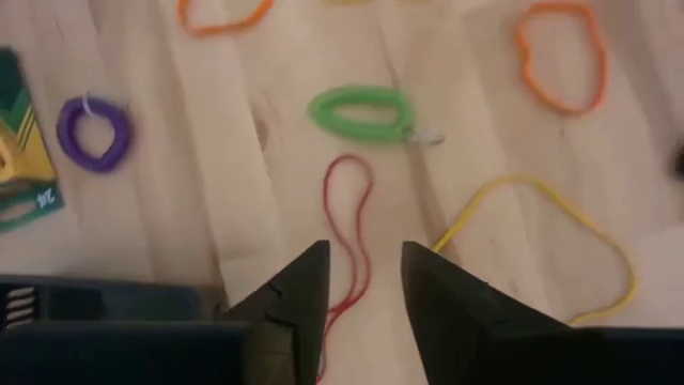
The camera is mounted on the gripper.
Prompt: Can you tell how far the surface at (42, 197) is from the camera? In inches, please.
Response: 9.3 inches

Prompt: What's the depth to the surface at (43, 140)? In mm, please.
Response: 236 millimetres

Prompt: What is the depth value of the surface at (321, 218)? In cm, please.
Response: 21.2 centimetres

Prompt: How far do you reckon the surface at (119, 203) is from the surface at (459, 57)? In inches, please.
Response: 9.3 inches

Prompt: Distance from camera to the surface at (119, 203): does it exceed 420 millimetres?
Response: No

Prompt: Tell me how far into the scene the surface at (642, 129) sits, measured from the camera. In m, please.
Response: 0.191 metres

